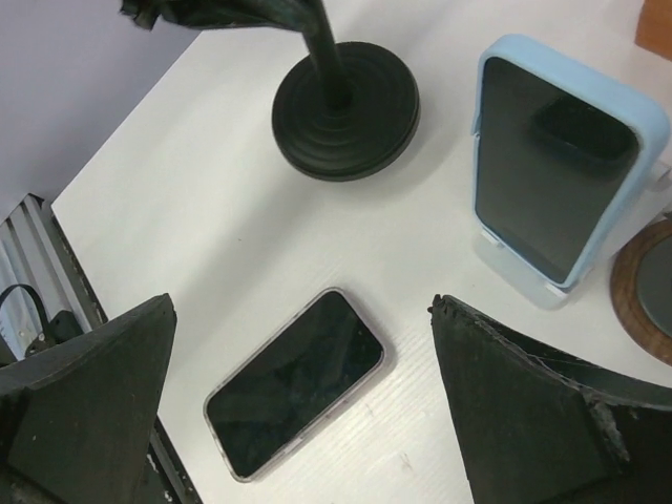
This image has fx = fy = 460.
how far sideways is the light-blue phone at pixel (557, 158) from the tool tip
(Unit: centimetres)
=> right 10.7 cm
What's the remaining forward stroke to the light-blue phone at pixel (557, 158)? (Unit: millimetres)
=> about 69 mm
